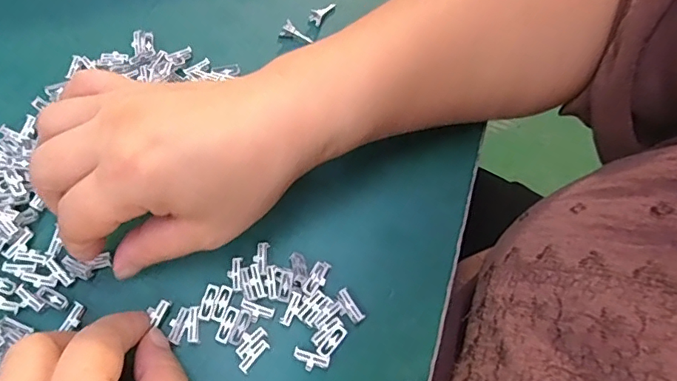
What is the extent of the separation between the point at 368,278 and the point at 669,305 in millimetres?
117

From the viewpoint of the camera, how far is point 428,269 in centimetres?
25.8

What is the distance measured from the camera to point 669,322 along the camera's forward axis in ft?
0.62

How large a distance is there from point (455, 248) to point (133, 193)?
0.534 ft

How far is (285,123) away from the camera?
0.650 ft

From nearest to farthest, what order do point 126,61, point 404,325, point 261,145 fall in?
point 261,145 < point 404,325 < point 126,61

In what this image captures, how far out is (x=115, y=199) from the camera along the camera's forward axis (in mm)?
178

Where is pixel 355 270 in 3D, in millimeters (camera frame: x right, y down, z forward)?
(7, 39, 254)

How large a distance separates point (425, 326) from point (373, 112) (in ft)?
0.34

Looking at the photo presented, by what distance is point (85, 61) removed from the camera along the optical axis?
0.27 metres

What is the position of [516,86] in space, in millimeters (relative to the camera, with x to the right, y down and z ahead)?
(85, -51, 252)

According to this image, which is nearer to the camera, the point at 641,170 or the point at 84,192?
the point at 84,192

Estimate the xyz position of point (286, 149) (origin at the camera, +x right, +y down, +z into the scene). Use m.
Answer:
(-0.022, -0.017, 0.200)

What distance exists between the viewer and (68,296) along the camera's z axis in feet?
0.74

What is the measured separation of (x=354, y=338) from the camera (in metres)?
0.24

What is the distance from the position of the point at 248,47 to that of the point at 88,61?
0.10 m

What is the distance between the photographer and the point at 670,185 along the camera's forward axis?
0.691 feet

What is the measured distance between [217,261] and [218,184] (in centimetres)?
6.5

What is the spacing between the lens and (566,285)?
8.61 inches

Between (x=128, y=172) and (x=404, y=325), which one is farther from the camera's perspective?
(x=404, y=325)

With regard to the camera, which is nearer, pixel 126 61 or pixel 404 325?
pixel 404 325

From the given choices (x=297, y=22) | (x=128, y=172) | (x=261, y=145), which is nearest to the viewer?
(x=128, y=172)

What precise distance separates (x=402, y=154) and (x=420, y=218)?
37 mm
